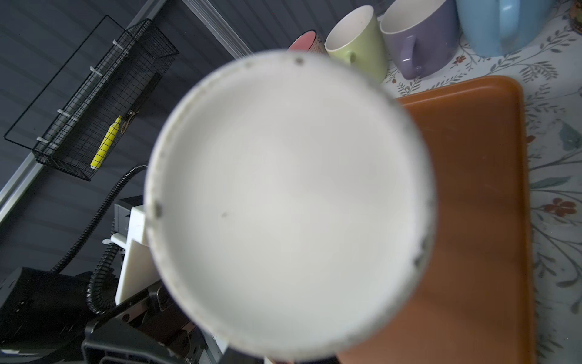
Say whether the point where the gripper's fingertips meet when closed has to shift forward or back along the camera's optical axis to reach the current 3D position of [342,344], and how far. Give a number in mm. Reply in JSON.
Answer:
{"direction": "back", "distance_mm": 33}

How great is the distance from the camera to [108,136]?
45.5cm

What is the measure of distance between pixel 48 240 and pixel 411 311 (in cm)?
77.7

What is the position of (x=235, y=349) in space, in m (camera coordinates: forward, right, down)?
(0.065, -0.014, 0.052)

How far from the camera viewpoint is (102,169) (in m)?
0.566

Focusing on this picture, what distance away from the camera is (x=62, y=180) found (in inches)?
20.37

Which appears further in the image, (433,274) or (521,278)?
(433,274)

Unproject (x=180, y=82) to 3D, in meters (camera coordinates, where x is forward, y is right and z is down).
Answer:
(0.675, -0.330, -0.296)

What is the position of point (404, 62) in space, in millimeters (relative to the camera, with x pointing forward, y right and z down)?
(269, 164, -142)

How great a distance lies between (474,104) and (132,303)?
413mm

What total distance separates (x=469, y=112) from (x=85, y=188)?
0.815 metres

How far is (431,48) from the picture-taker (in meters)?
0.275

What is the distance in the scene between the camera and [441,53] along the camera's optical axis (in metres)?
0.283

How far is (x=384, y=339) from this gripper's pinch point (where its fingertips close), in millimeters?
187

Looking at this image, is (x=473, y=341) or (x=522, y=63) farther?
(x=522, y=63)

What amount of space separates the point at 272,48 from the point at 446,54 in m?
0.583

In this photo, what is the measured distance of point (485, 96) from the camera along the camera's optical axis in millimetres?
243

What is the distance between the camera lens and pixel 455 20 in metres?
0.260

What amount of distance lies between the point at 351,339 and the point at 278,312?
2.3 centimetres

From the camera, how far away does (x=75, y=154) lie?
0.518m

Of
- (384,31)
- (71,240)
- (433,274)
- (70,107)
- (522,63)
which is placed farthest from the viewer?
(71,240)

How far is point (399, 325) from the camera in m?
0.204

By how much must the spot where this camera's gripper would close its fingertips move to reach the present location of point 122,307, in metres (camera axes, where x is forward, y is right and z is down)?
(0.074, -0.130, 0.050)

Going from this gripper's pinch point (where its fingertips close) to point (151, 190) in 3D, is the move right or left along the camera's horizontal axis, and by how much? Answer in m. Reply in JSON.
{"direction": "left", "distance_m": 0.036}

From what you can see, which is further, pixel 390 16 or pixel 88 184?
pixel 88 184

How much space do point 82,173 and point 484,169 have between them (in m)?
0.750

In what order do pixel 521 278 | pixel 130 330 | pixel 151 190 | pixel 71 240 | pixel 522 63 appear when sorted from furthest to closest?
1. pixel 71 240
2. pixel 522 63
3. pixel 521 278
4. pixel 130 330
5. pixel 151 190
